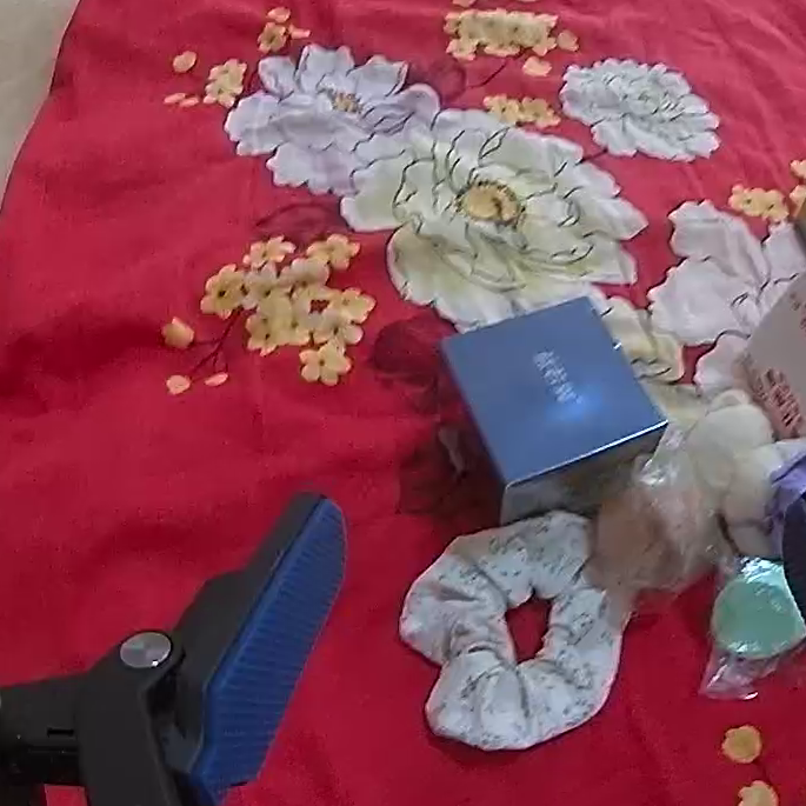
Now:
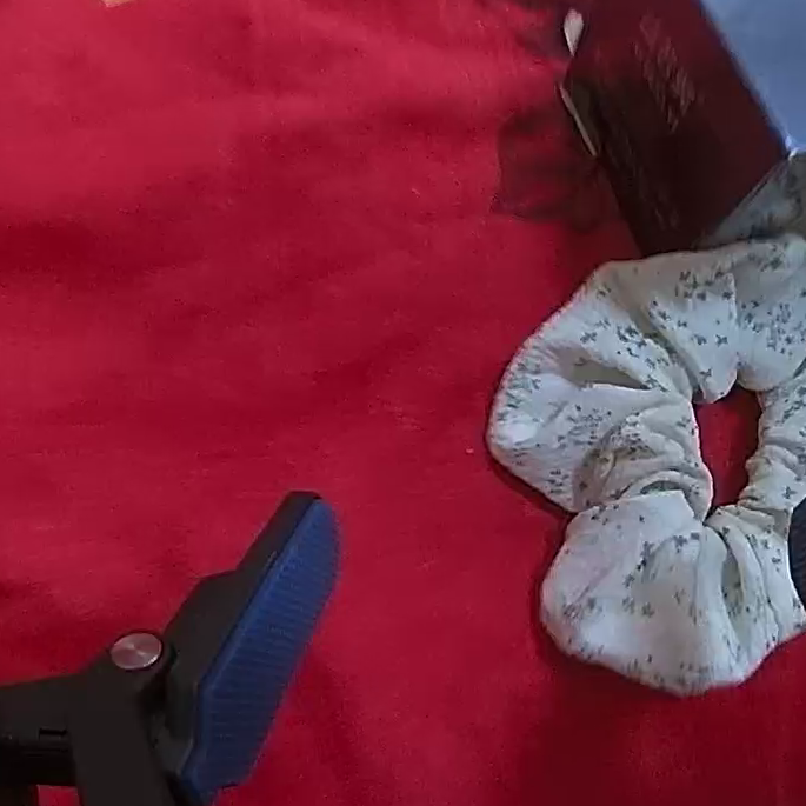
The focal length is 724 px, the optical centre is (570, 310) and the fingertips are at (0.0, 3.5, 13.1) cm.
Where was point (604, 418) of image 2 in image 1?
[452, 616]
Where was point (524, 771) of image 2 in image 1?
[416, 798]
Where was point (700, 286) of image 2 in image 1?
[502, 545]
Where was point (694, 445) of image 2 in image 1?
[501, 628]
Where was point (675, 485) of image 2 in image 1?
[486, 648]
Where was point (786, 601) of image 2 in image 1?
[558, 709]
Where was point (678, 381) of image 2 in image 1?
[494, 596]
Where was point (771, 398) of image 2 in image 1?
[554, 601]
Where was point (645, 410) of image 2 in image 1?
[470, 611]
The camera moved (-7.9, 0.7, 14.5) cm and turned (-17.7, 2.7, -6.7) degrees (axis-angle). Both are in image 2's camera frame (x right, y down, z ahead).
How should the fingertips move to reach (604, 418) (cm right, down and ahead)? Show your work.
In image 1: (452, 616)
Lens distortion: too large to triangulate
Estimated depth ~ 15.4 cm
Right of the camera = (x - centre x) * depth / focal length = (604 - 570) * 15.4 / 724 = 0.7 cm
Down from the camera = (y - centre y) * depth / focal length = (418 - 310) * 15.4 / 724 = 2.3 cm
Offset = (right, down, depth) - fingertips = (0.7, 2.3, 15.4) - (0.0, 3.5, 13.1) = (0.7, -1.2, 2.3) cm
Between the fingers? no
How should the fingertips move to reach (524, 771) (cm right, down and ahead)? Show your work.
In image 1: (416, 798)
Lens distortion: too large to triangulate
Estimated depth ~ 13.3 cm
Right of the camera ~ -1.0 cm
Down from the camera ~ 9.9 cm
Offset = (right, down, depth) - fingertips = (-1.0, 9.9, 13.3) - (0.0, 3.5, 13.1) = (-1.0, 6.4, 0.2) cm
Between the fingers? no
